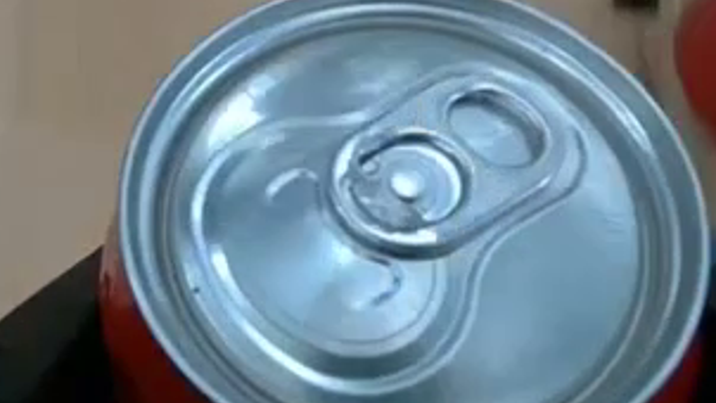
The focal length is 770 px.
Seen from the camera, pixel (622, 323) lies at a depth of 2.9 in.
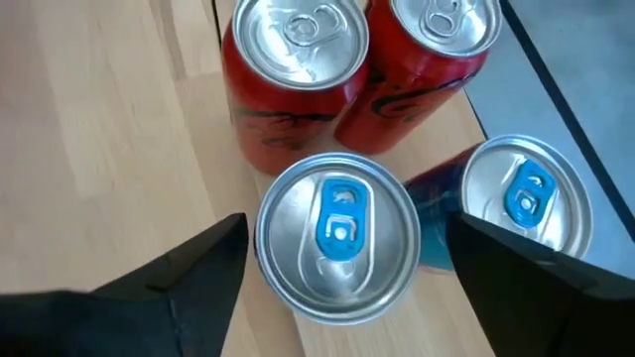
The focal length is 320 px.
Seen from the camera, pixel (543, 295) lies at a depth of 2.6 in.
